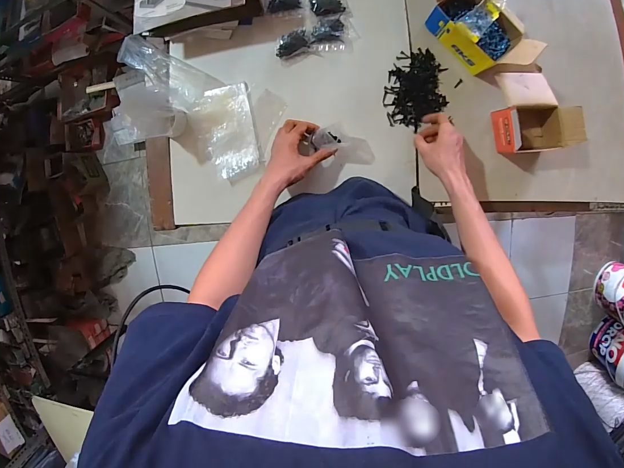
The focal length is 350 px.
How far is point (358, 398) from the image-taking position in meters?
0.18

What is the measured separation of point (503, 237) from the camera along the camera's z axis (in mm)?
1400

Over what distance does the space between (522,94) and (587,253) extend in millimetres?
1397

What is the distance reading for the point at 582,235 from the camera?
1.34 m

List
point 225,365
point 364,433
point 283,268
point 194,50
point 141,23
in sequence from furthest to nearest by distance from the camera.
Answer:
point 194,50
point 141,23
point 283,268
point 225,365
point 364,433

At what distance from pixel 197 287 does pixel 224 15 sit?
0.46m

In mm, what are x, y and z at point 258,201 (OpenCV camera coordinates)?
(-77, -47, 497)

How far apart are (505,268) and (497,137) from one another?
0.31 m

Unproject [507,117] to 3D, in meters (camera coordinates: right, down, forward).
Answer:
(0.349, -0.213, 0.531)

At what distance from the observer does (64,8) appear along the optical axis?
854 mm

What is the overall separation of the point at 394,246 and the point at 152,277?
1.42 metres

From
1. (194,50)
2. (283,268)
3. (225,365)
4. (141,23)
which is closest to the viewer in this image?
(225,365)

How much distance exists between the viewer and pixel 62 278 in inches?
55.01

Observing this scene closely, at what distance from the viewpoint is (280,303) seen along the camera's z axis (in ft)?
0.86

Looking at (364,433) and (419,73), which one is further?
(419,73)

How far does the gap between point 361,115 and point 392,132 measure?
0.212 feet

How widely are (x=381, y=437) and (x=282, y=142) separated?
0.49 metres

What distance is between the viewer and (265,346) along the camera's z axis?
0.737 ft

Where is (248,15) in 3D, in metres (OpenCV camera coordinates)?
(-0.114, -0.384, 0.520)

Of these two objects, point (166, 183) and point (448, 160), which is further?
point (166, 183)

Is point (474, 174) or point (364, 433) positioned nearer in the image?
point (364, 433)

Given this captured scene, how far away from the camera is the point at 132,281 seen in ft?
4.85

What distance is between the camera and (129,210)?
1.46 meters
